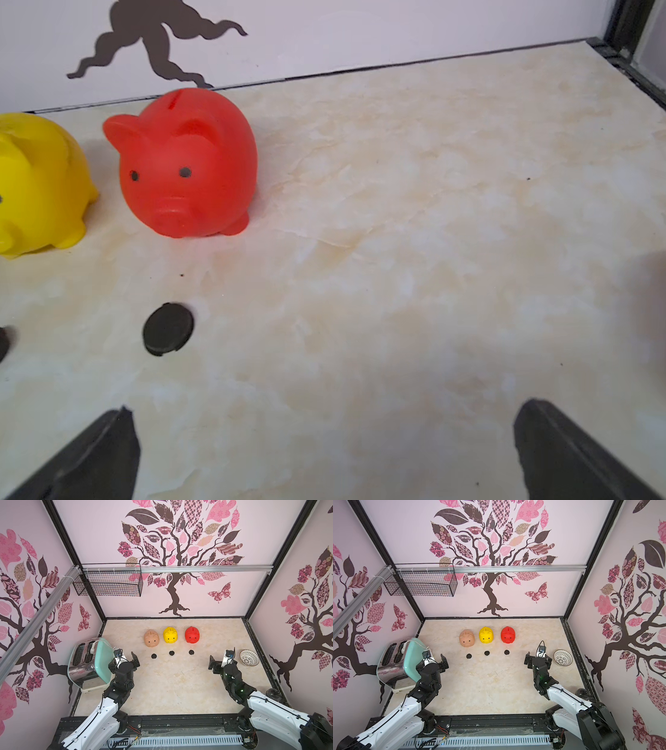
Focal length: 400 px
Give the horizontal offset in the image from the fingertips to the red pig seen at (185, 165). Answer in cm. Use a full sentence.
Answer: The side offset from the fingertips to the red pig seen at (185, 165) works out to 10.4 cm to the left.
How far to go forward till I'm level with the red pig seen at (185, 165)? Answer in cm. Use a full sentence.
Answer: Along the tool axis, the red pig seen at (185, 165) sits beyond the tool tip by 20.5 cm.
